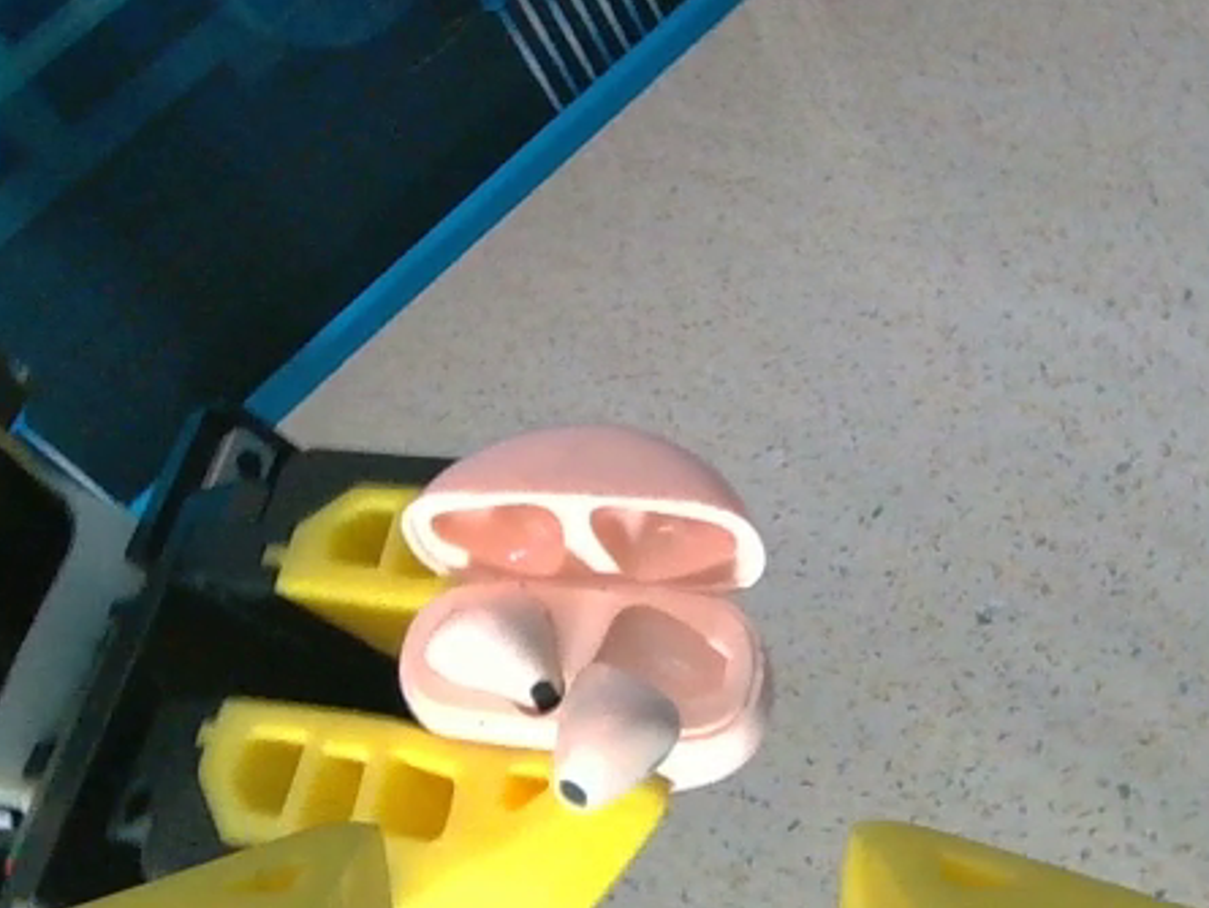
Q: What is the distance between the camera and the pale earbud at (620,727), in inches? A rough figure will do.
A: Roughly 5 in from the viewpoint.
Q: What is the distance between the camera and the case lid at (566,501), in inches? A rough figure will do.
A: Roughly 5 in from the viewpoint.
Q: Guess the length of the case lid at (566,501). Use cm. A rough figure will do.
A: About 4 cm.
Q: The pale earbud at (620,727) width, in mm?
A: Just about 13 mm.
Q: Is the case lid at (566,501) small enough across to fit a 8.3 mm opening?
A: no
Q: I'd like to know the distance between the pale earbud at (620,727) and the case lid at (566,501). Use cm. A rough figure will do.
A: It comes to 3 cm.
